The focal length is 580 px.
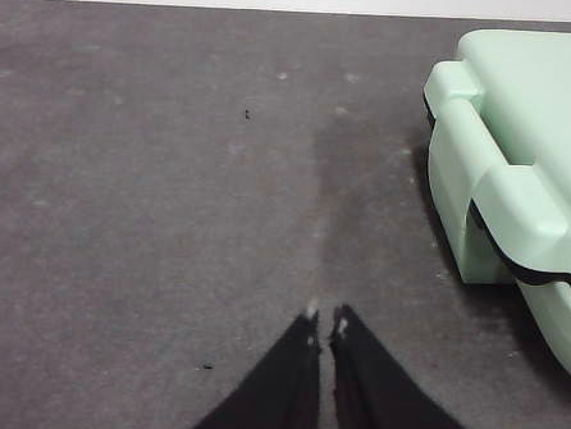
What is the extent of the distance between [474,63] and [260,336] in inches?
8.18

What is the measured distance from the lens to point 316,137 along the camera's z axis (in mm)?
434

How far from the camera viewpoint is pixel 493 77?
32.2 cm

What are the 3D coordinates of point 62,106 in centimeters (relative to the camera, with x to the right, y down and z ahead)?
(-17.3, -8.4, 46.4)

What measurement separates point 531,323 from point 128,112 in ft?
1.077

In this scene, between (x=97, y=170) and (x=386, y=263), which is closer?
(x=386, y=263)

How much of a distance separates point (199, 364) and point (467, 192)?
147 mm

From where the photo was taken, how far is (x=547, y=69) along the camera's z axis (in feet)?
1.067

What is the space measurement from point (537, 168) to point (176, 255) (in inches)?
7.49

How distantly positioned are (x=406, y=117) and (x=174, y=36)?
0.275 meters

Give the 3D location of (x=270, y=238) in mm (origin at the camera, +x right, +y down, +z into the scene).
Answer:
(-8, 14, 336)

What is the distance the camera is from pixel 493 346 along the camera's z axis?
0.272 metres

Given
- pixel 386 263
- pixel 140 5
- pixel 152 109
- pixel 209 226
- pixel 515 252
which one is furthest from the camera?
pixel 140 5

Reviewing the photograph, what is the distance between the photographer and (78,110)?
45.9 centimetres

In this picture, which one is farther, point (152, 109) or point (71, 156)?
point (152, 109)

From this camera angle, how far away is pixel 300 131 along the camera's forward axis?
1.452 ft

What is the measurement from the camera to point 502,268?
0.945 ft

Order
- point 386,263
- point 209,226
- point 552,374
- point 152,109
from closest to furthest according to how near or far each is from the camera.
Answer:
1. point 552,374
2. point 386,263
3. point 209,226
4. point 152,109

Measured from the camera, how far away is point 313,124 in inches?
17.75

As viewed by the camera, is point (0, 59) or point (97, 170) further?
point (0, 59)

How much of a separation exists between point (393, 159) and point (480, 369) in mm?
185

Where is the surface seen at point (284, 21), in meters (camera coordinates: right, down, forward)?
(-0.001, -0.220, 0.654)

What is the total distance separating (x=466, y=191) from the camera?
0.277m
